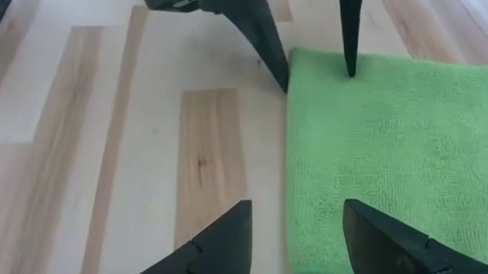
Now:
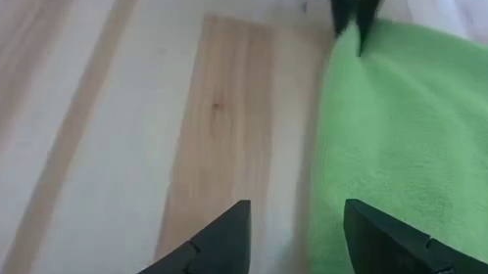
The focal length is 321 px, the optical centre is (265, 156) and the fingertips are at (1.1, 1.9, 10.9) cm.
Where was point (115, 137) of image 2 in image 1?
[131, 202]
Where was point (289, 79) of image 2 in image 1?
[255, 130]
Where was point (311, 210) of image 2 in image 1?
[286, 228]
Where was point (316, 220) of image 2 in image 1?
[290, 236]
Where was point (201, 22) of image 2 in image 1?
[179, 100]
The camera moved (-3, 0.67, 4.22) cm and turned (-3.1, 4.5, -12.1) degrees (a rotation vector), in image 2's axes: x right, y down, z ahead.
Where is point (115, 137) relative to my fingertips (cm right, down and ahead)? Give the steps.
Match in image 1: (131, 202)
Lens distortion: small
With the camera's turn undone = (131, 202) rotated by (3.1, -4.5, 12.1) degrees = (96, 153)
Disparity in x = 96 - 115 = -19 px
Pixels from centre = 96 - 265 = -169 px
Depth = (focal length × move right - pixels from centre × move ahead) / disparity = (321 × (-3) - (-169) × 4.22) / (-19) = (-963 - (-713.18)) / (-19) = -249.82 / (-19) = 13.1 cm
Right of the camera = (x - centre x) × depth / focal length = (115 - 265) × 13.1 / 321 = -6.1 cm
Down from the camera = (y - centre y) × depth / focal length = (137 - 156) × 13.1 / 321 = -0.8 cm
From the fingertips = (right, down, depth) - fingertips = (-6.1, -0.8, 13.1) - (1.1, 1.9, 10.9) = (-7.2, -2.7, 2.2) cm
Between the fingers? no
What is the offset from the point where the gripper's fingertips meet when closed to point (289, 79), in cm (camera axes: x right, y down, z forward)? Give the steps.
Match in image 1: (255, 130)
Lens distortion: small
With the camera's turn undone = (255, 130) rotated by (3.1, -4.5, 12.1) degrees = (237, 108)
Disparity in x = 237 - 289 = -52 px
Pixels from centre = 237 - 265 = -28 px
Depth = (focal length × move right - pixels from centre × move ahead) / disparity = (321 × (-3) - (-28) × 4.22) / (-52) = (-963 - (-118.16)) / (-52) = -844.84 / (-52) = 16.2 cm
Right of the camera = (x - centre x) × depth / focal length = (289 - 265) × 16.2 / 321 = 1.2 cm
Down from the camera = (y - centre y) × depth / focal length = (79 - 156) × 16.2 / 321 = -3.9 cm
From the fingertips = (right, down, depth) - fingertips = (1.2, -3.9, 16.2) - (1.1, 1.9, 10.9) = (0.1, -5.8, 5.3) cm
Between the fingers? no
